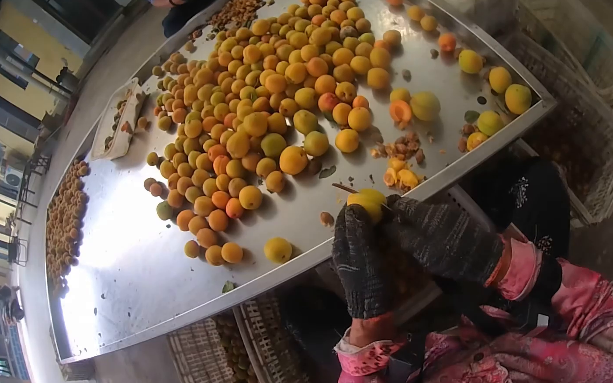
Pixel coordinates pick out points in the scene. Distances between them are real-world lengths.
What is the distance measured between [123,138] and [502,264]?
3.394 ft

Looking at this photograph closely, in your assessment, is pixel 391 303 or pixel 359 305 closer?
pixel 359 305

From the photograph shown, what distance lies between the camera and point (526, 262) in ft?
0.645

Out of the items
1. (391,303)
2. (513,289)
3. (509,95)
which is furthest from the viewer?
(391,303)

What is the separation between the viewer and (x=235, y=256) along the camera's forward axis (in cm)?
49.0

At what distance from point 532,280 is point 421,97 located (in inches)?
13.19

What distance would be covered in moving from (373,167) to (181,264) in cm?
47.2

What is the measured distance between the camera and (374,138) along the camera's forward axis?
46.3 cm

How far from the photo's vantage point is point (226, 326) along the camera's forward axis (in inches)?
33.71

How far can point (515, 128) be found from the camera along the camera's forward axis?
0.321 metres

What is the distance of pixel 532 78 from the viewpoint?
0.316m

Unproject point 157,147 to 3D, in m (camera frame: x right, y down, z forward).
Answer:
(-0.459, -0.129, 0.722)

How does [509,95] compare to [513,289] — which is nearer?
[513,289]

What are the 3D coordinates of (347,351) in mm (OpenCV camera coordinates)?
(42, 184, 265)

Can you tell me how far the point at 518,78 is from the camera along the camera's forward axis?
0.343m

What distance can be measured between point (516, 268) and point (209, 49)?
963mm

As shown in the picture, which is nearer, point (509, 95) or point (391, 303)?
point (509, 95)

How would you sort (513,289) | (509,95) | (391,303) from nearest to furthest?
(513,289)
(509,95)
(391,303)

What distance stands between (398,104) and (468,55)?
0.182 meters

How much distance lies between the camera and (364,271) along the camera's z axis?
250mm

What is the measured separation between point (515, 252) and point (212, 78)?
741mm

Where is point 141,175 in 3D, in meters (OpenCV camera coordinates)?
(-0.520, -0.045, 0.729)

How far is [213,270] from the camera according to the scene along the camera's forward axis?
519 mm
